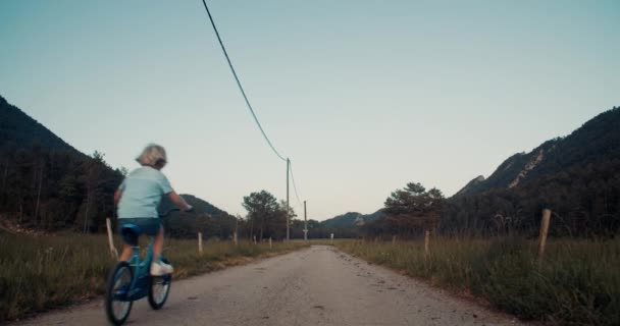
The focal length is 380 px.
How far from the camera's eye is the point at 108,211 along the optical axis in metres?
52.4

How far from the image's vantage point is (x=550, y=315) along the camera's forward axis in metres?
3.68

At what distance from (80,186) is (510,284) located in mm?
62826

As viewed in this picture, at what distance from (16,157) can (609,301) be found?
70190mm

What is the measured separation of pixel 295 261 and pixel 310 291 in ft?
33.1

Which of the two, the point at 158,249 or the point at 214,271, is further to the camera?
the point at 214,271

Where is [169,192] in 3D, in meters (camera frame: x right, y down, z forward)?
(-1.44, 0.30, 3.88)

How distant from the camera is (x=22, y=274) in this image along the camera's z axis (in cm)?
491

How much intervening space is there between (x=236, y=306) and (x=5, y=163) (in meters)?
63.9

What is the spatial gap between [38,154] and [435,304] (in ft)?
226

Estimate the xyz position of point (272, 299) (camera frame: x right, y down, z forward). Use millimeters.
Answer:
(-509, 1862, 5148)

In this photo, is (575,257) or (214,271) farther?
(214,271)

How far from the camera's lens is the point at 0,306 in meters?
3.72

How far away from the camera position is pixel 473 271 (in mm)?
6227

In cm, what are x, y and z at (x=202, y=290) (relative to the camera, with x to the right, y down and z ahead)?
(-174, 207, 609)

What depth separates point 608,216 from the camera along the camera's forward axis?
6285 mm

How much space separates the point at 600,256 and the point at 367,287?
3426mm

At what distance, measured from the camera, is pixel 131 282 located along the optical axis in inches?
146

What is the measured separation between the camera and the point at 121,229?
365 cm

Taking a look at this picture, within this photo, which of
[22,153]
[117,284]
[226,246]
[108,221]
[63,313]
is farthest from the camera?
[22,153]

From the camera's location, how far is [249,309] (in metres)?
4.37

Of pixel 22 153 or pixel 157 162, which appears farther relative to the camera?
pixel 22 153

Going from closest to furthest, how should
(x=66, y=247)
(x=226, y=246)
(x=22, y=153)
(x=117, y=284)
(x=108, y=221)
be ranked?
1. (x=117, y=284)
2. (x=66, y=247)
3. (x=108, y=221)
4. (x=226, y=246)
5. (x=22, y=153)
